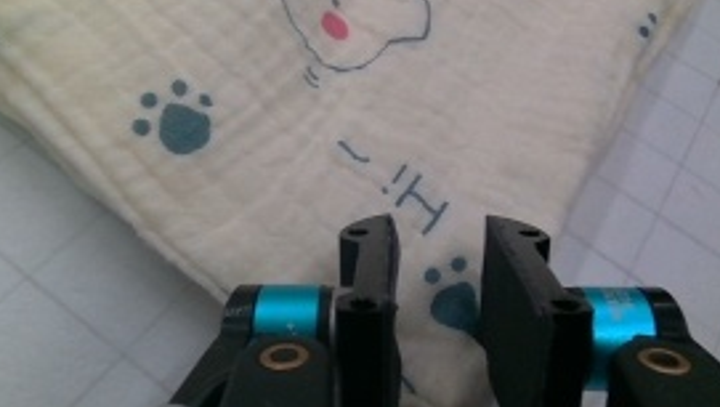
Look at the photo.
nearer to lens (the spot at [136, 19] / the spot at [567, 320]): the spot at [567, 320]
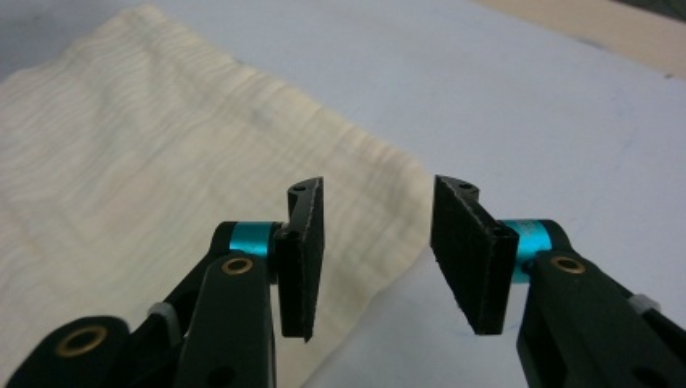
nearer to lens (the spot at [473, 206] / the spot at [392, 241]): the spot at [473, 206]
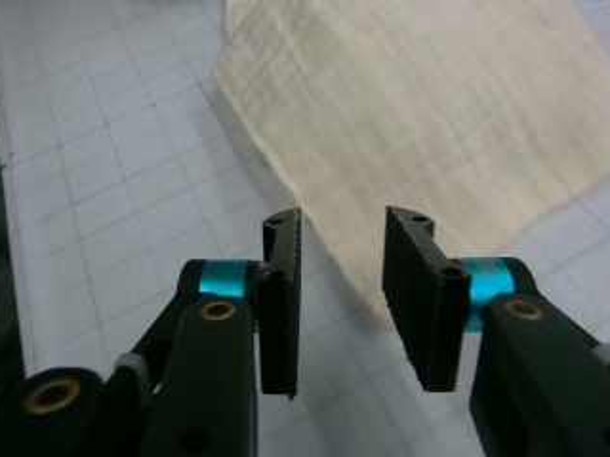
nearer to lens (the spot at [593, 237] / the spot at [559, 69]): the spot at [593, 237]
